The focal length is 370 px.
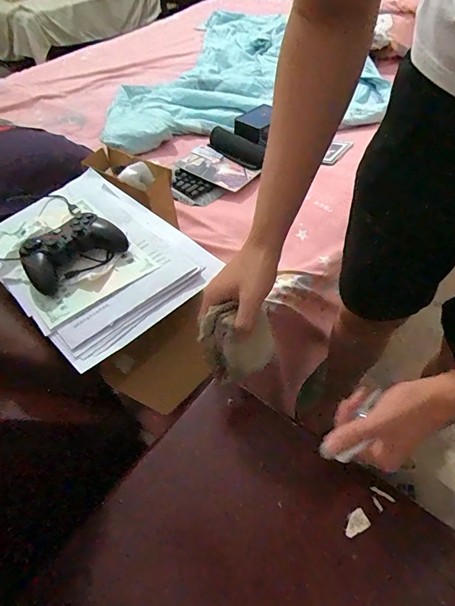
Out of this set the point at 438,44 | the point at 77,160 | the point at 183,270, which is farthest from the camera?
the point at 77,160

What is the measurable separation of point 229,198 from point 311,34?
62.1 centimetres

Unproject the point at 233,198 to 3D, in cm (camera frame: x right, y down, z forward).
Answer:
(1.5, -27.5, 98.6)

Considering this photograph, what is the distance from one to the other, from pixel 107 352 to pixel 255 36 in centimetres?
179.9

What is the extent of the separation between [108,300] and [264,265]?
0.233 metres

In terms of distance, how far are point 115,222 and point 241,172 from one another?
508 mm

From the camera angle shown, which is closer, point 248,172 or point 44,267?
point 44,267

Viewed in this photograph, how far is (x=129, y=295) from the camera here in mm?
533

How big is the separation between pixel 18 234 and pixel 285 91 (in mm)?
471

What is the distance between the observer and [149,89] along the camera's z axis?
1528mm

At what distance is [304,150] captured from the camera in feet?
1.390

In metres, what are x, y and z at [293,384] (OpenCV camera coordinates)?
(0.164, 0.202, 0.926)

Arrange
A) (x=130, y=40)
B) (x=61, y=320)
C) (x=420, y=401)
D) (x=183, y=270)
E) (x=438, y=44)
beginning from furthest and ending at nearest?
1. (x=130, y=40)
2. (x=183, y=270)
3. (x=61, y=320)
4. (x=438, y=44)
5. (x=420, y=401)

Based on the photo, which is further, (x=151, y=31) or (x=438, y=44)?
(x=151, y=31)

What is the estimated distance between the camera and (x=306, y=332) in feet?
3.113

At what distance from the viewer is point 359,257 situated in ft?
2.180

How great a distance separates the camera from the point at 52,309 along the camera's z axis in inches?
20.37

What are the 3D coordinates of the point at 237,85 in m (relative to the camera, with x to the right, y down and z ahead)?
(0.039, -0.802, 1.379)

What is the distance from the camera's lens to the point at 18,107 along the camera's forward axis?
55.05 inches

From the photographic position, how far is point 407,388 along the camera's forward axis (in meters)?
0.375

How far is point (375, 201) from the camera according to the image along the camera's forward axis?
24.58 inches

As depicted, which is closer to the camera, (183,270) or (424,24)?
(424,24)

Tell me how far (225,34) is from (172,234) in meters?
1.648
